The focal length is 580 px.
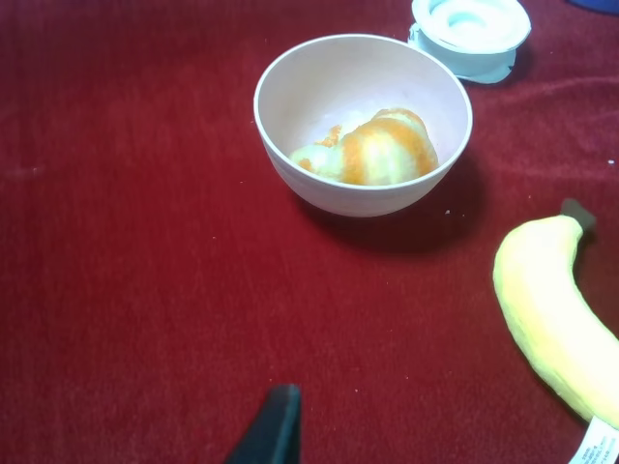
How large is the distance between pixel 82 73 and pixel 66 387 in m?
0.261

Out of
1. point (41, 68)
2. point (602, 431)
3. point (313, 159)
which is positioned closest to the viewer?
point (602, 431)

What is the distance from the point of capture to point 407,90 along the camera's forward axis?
1.432ft

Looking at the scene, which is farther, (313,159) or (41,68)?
(41,68)

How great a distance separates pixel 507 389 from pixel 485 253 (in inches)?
3.79

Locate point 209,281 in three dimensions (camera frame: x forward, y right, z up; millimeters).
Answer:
(382, -69, -30)

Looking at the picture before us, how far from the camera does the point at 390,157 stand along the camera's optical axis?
0.369m

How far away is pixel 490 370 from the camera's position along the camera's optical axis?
0.363 metres

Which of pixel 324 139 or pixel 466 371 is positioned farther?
pixel 324 139

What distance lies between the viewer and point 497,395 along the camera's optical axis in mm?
354

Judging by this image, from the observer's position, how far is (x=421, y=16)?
50.1cm

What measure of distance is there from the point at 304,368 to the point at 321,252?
8.4 centimetres

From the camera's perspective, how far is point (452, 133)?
0.400m

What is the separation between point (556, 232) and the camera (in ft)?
1.242

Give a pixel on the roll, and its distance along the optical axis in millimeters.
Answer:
(372, 149), 372 millimeters

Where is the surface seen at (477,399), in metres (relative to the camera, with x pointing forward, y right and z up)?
(0.352, 0.097, -0.097)

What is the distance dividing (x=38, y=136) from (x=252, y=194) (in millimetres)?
166

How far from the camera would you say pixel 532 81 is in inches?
20.17
